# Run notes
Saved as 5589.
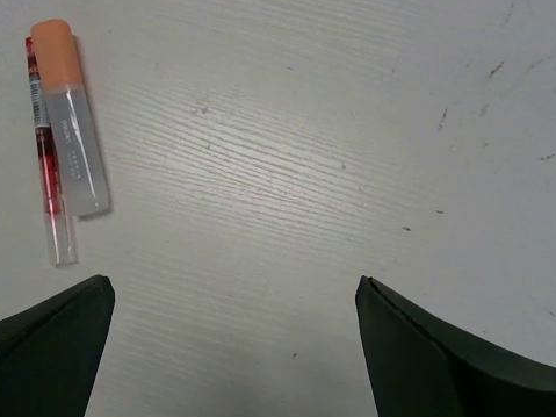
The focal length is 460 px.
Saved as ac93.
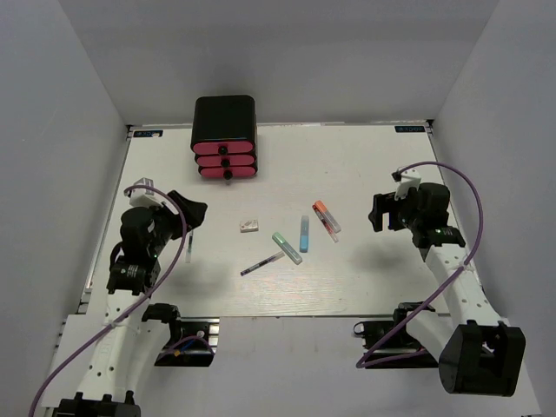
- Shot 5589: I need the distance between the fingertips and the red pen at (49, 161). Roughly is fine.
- about 181 millimeters
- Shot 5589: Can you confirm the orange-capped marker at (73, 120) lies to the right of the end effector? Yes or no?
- no
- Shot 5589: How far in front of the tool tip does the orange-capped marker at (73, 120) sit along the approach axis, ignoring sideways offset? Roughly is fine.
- about 140 millimeters
